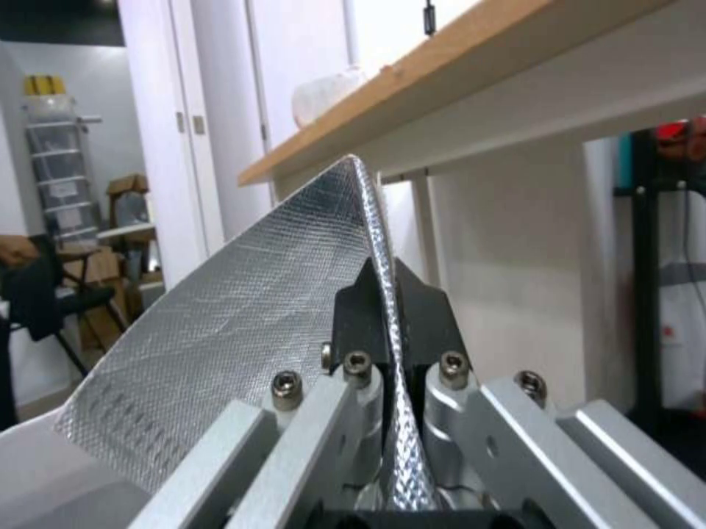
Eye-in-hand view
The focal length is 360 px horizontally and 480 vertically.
The camera sees point (529, 45) at a depth of 0.25 meters.
From where the picture was taken, point (588, 336) is about 0.90 meters away.
Of point (48, 126) and point (249, 46), the camera is farther from point (48, 126).
In camera coordinates, point (70, 141) has a depth of 3.10 meters.
Seen from the camera, point (493, 250) lies at a depth of 1.07 meters.
